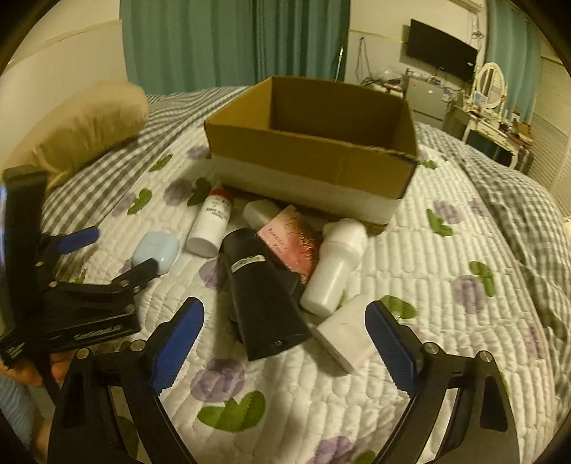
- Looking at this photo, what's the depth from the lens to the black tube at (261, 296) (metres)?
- 0.144 m
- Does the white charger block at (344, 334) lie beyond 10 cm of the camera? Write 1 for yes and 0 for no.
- 1
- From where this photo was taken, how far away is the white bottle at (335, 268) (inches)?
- 7.6 in
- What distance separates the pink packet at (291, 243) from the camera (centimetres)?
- 21.7 cm
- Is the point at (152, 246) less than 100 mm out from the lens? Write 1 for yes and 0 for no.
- 0
